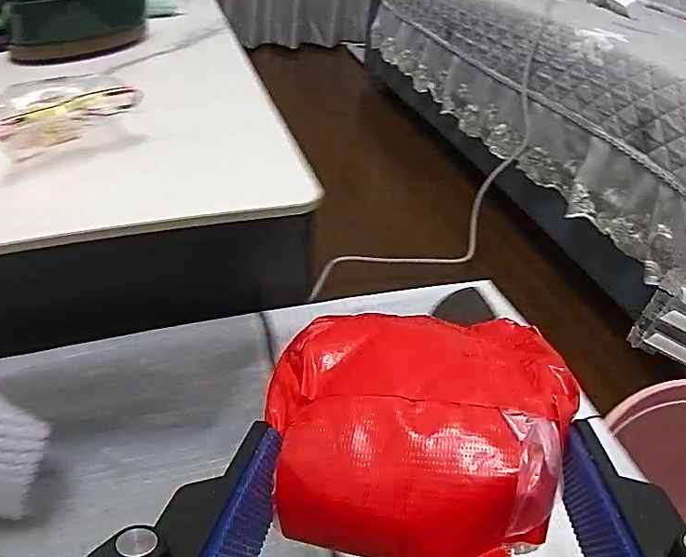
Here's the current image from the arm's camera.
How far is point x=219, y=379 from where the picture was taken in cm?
25.5
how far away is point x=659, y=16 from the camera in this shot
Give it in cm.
110.5
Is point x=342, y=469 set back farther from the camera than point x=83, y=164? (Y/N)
N
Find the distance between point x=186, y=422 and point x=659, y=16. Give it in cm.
136.3
